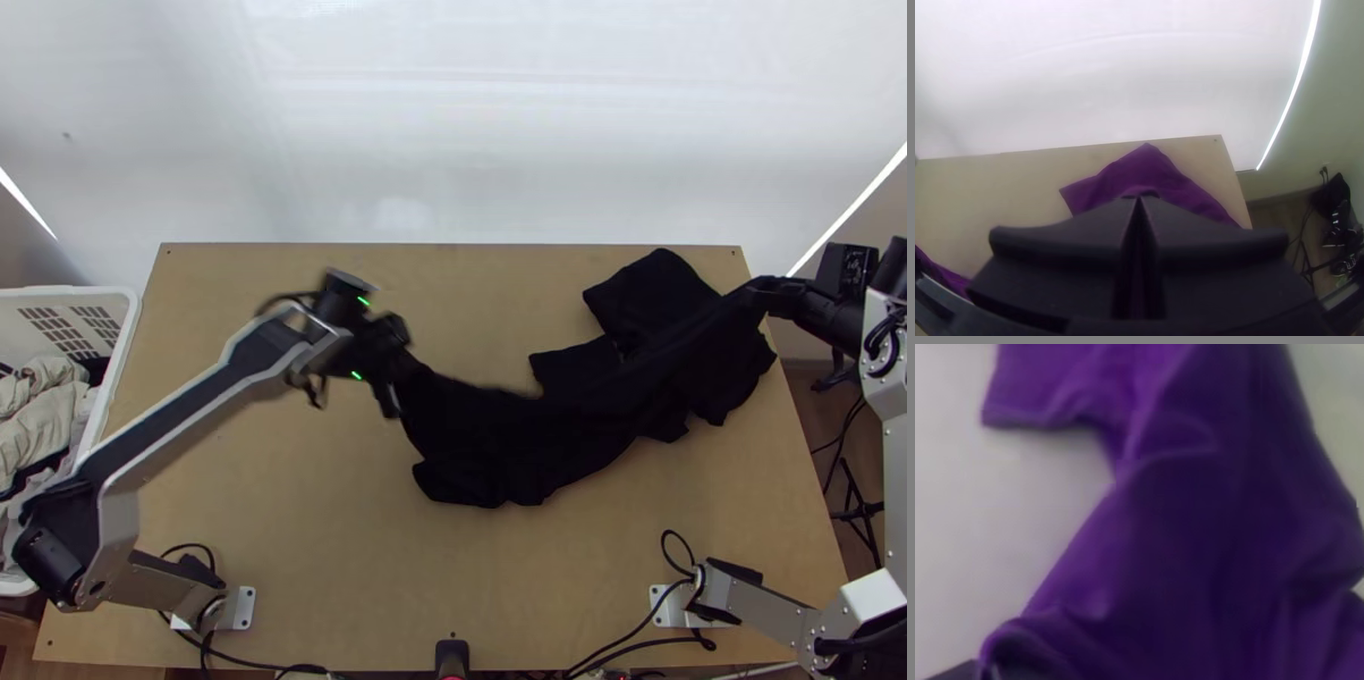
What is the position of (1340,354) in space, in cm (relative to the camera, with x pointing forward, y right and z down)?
(50.3, 22.1, -16.3)

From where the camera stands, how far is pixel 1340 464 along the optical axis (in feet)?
1.328

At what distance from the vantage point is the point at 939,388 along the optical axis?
0.357 m

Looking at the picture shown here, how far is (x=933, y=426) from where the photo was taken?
1.102ft

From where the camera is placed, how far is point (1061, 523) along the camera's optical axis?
315 millimetres

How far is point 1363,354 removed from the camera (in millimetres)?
519

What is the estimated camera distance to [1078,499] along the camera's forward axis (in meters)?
0.329

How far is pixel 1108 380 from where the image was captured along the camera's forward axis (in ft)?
1.216

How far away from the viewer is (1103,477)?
0.343 m

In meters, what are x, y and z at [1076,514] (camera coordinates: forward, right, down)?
(0.322, -0.039, 0.001)

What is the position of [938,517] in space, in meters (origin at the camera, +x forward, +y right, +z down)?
(0.297, -0.121, 0.003)

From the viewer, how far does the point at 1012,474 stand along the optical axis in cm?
32.7
